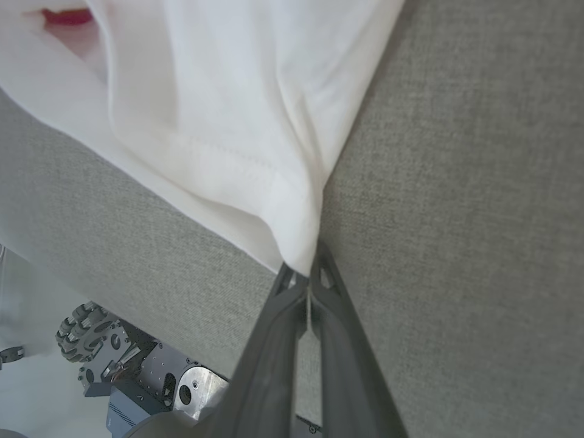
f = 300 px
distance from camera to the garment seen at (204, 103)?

105 mm.

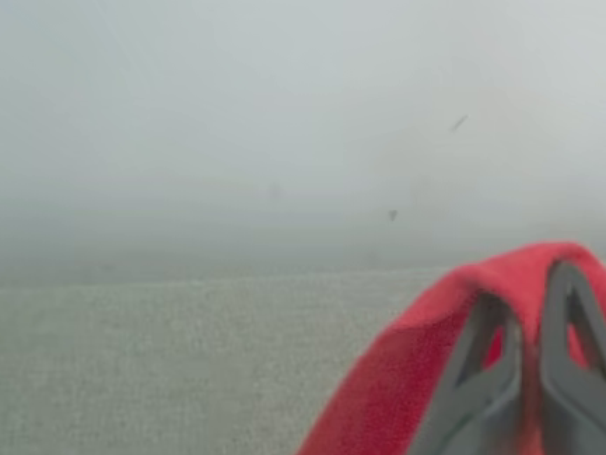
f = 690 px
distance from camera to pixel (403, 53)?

446 mm.

